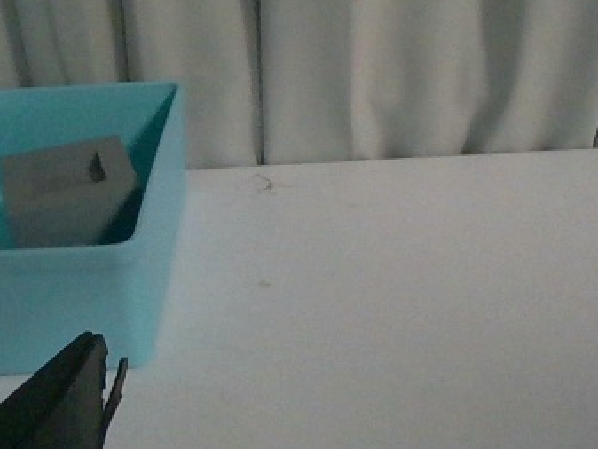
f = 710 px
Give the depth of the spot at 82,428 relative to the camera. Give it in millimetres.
Roughly 93 mm.
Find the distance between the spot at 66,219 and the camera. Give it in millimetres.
Roughly 472 mm.
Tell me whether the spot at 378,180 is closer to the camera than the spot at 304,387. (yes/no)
No.
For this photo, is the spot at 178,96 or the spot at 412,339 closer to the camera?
The spot at 412,339.
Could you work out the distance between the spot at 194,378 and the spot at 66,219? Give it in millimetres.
Roughly 136 mm.
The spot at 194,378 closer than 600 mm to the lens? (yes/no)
Yes.
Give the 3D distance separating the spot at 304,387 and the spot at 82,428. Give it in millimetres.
Roughly 362 mm.
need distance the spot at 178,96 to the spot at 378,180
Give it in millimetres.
Roughly 198 mm.
